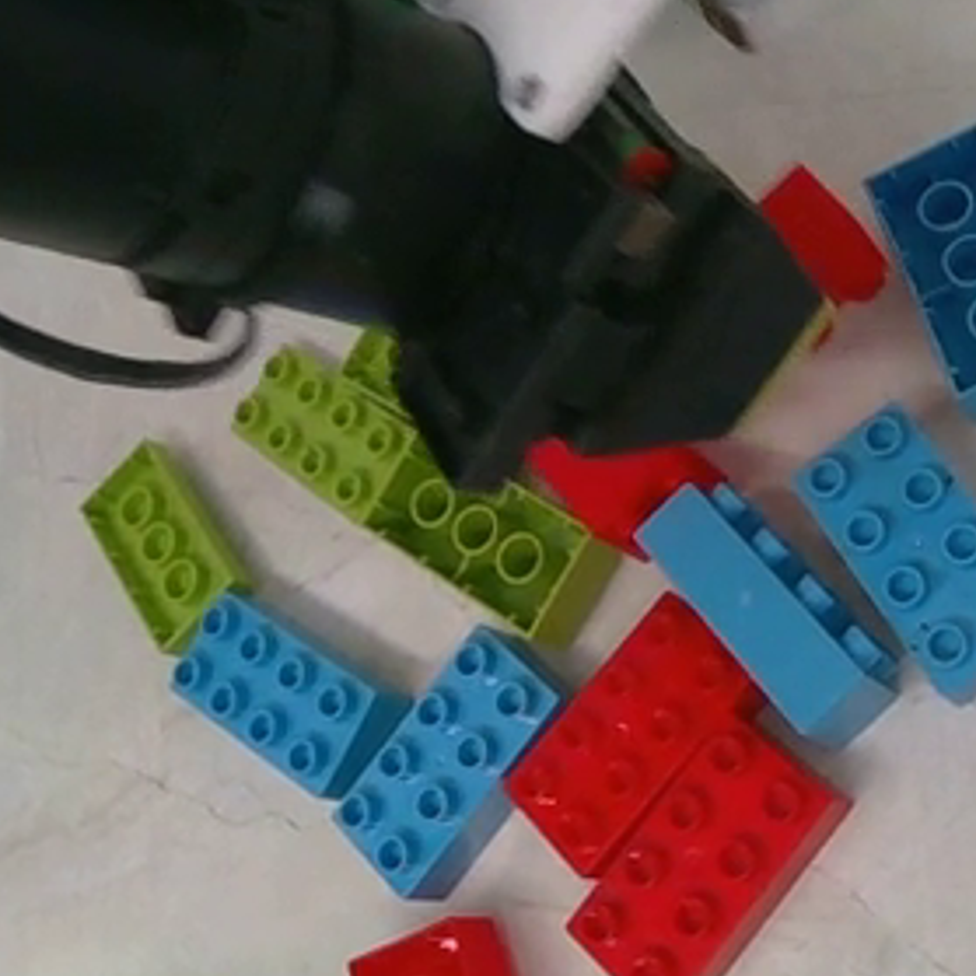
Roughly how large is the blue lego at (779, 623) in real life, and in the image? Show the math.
Physical size ≈ 6.9 cm
Opposite edges: (666, 505), (874, 722)
Size in pixels = √((874 − 666)² + (722 − 505)²) = 301 px
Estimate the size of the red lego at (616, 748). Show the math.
Physical size ≈ 6.2 cm
Opposite edges: (538, 827), (721, 644)
Size in pixels = √((721 − 538)² + (827 − 644)²) = 259 px
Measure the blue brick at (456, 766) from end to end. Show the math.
Physical size ≈ 6.3 cm
Opposite edges: (378, 868), (534, 666)
Size in pixels = √((534 − 378)² + (868 − 666)²) = 255 px
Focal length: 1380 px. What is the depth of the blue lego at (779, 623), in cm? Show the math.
Distance = focal length × physical size / size in pixels = 1380 × 6.9 / 301 = 31.6 cm
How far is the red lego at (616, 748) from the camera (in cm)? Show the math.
Distance = focal length × physical size / size in pixels = 1380 × 6.2 / 259 = 33.0 cm
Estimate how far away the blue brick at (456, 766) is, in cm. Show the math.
Distance = focal length × physical size / size in pixels = 1380 × 6.3 / 255 = 34.1 cm
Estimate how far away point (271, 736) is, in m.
0.360
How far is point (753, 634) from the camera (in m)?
0.306
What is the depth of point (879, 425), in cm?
31.9
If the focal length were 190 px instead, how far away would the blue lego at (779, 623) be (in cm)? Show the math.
Distance = focal length × physical size / size in pixels = 190 × 6.9 / 301 = 4.4 cm
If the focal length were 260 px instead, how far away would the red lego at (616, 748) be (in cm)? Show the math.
Distance = focal length × physical size / size in pixels = 260 × 6.2 / 259 = 6.2 cm
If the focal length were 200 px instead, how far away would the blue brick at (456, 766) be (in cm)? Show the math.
Distance = focal length × physical size / size in pixels = 200 × 6.3 / 255 = 4.9 cm
